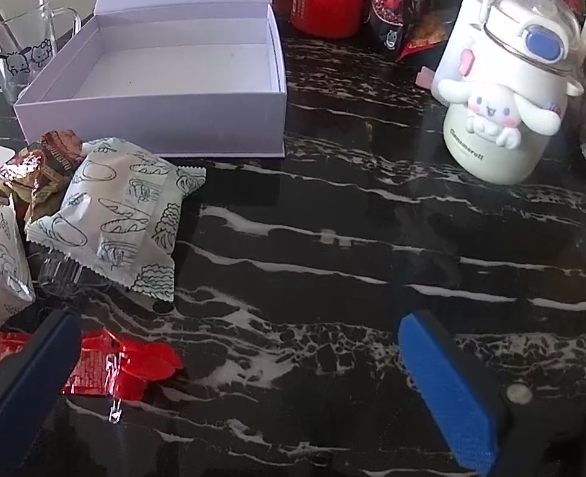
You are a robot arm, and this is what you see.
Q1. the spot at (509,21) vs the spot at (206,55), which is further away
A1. Given the spot at (509,21) and the spot at (206,55), the farther one from the lens is the spot at (206,55).

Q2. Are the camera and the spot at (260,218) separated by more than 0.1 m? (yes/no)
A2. Yes.

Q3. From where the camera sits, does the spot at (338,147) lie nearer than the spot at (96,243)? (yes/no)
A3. No.

